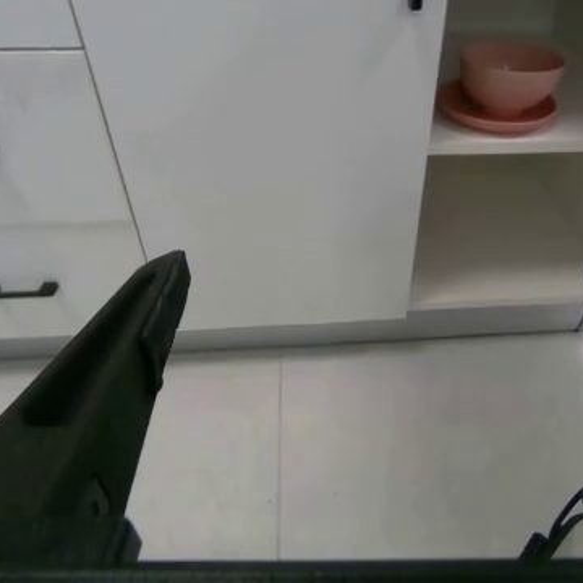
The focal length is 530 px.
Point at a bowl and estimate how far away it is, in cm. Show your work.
Pixel: (506, 89)
Endpoints: (462, 79), (559, 79)
Span in the image = 559 - 462 = 97 px
Real span ≈ 13.1 cm
Distance from the camera = focal length * real span / span in the image = 530 * 13.1 / 97 = 71.6 cm
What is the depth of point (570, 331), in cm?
99.6
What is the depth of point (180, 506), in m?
0.76
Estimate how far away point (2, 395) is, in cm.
87.0
